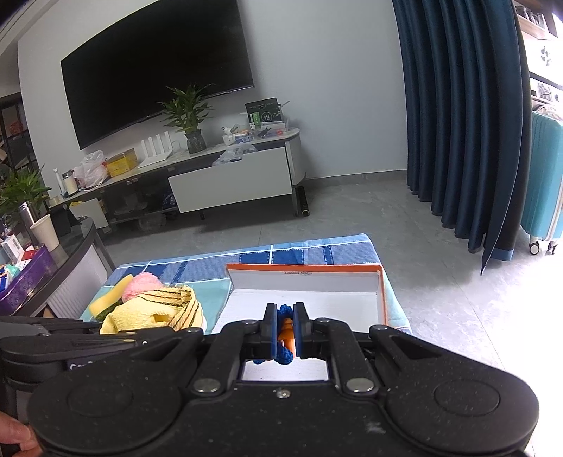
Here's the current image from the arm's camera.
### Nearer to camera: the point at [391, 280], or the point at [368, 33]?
the point at [391, 280]

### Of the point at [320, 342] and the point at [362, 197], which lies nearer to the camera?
the point at [320, 342]

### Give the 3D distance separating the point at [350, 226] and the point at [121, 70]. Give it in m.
1.713 meters

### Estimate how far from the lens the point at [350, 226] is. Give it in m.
1.270 meters

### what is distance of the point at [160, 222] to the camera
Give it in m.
1.597 meters

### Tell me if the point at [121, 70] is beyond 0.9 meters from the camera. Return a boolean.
true

